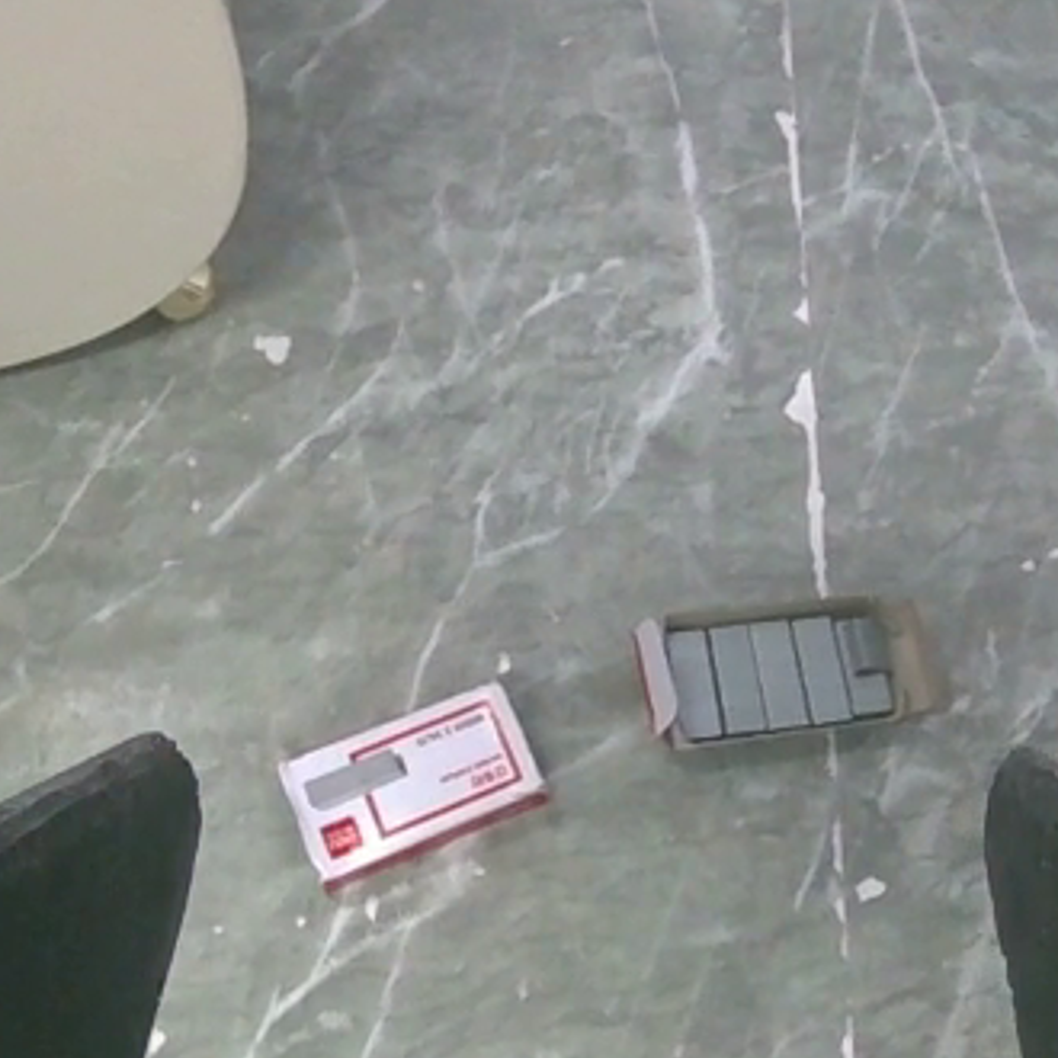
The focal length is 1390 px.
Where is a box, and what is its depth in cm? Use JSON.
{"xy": [421, 777], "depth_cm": 39.5}
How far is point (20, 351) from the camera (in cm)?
42.6
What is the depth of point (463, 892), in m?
0.400
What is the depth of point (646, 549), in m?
0.445
